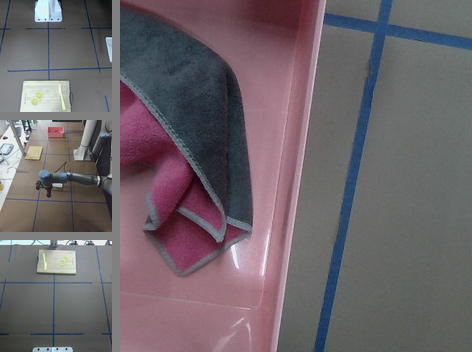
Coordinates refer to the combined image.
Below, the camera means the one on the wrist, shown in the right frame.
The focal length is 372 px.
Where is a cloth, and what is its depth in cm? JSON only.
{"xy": [174, 94], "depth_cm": 30.1}
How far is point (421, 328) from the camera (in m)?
0.370
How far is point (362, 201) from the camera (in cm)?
35.8
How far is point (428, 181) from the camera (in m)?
0.357
